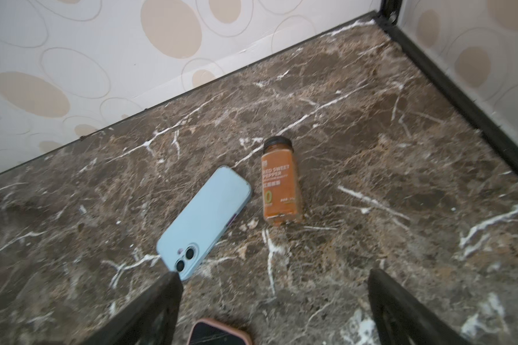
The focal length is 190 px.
With image rows numbered from the top starting at zero, is the row number of the pink-cased phone near column 219, row 332 larger than that of the light-blue phone near column 204, row 221?
Answer:
yes
Is 'go left' good advice for getting the gripper to the pink-cased phone near column 219, row 332, judging by the camera view?
Answer:
yes
If you push the pink-cased phone near column 219, row 332 sideways from its left side, as seen from the camera, does it move away from the gripper or toward the gripper?
Answer:
toward the gripper
